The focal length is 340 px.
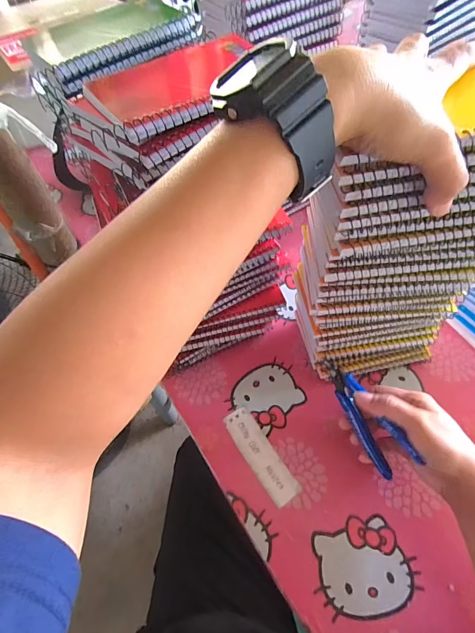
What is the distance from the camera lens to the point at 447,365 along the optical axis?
412 millimetres

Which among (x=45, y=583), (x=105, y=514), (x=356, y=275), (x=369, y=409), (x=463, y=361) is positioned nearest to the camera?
(x=45, y=583)

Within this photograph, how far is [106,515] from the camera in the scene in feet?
3.481

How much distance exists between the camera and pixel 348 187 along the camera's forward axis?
20.6cm

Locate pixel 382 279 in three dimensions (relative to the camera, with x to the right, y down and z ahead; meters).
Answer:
(0.117, -0.030, 0.277)

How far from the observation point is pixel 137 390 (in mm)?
158

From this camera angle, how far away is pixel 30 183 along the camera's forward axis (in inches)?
16.96

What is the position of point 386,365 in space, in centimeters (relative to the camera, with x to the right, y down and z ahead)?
(17.5, 5.8, 40.4)

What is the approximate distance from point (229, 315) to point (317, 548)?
24.3 cm

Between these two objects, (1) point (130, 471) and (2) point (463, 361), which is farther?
(1) point (130, 471)

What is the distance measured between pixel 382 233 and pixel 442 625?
0.327m

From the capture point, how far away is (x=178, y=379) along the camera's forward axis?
42.3 cm

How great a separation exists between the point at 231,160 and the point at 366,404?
0.256 metres

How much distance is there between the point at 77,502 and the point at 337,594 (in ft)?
0.885

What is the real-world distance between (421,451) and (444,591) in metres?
0.129

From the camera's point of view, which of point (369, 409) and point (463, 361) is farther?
point (463, 361)

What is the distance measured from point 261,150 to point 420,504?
1.181 feet

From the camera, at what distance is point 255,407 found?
39.9cm

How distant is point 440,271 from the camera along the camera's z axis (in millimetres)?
274

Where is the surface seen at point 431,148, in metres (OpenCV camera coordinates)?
(0.097, -0.084, 0.173)

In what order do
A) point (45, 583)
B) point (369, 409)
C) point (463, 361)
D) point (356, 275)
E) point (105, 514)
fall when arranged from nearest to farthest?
1. point (45, 583)
2. point (356, 275)
3. point (369, 409)
4. point (463, 361)
5. point (105, 514)

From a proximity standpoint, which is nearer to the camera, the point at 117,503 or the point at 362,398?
the point at 362,398

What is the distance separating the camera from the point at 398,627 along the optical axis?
0.289 m
